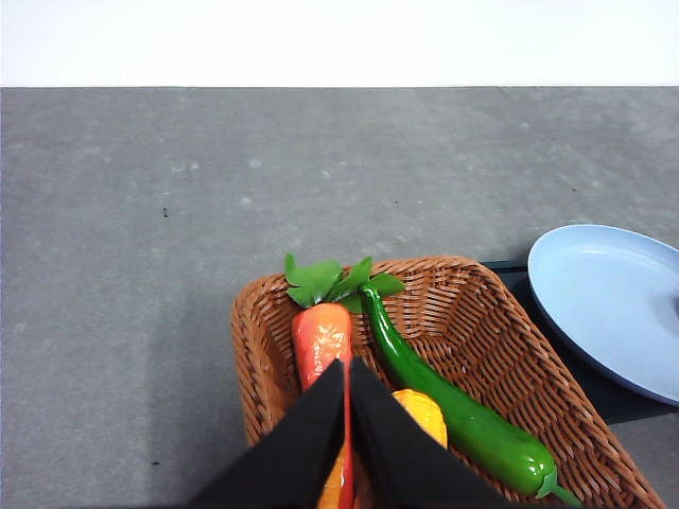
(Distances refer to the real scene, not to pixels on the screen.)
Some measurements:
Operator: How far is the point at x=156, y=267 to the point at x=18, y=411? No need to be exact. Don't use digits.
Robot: Fifteen centimetres
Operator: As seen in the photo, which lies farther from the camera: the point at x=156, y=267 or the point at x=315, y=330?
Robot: The point at x=156, y=267
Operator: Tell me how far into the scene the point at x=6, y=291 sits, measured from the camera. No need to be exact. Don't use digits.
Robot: Thirty-eight centimetres
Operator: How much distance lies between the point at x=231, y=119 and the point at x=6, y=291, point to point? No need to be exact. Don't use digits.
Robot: Thirty-four centimetres
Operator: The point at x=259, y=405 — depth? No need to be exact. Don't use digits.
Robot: Twenty-six centimetres
